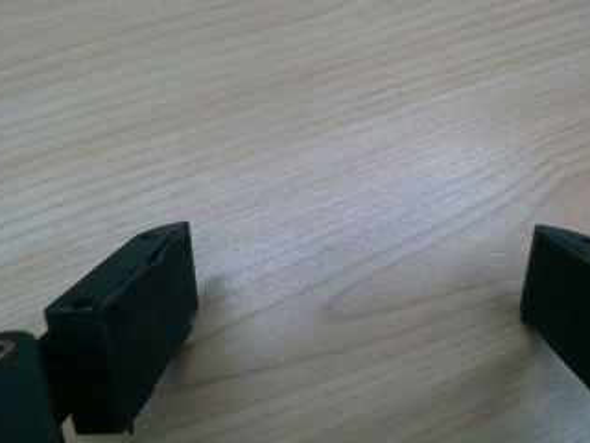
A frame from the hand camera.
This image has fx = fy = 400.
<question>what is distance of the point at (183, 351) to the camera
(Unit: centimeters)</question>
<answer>around 11 centimeters</answer>
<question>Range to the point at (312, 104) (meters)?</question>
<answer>around 0.13 meters</answer>
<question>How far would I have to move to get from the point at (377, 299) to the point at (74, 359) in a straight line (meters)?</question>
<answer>around 0.07 meters</answer>
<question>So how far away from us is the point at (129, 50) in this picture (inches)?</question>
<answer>around 6 inches</answer>
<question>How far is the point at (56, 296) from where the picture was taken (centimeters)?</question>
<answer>around 11 centimeters</answer>
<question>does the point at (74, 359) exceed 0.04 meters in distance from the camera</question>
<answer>yes</answer>
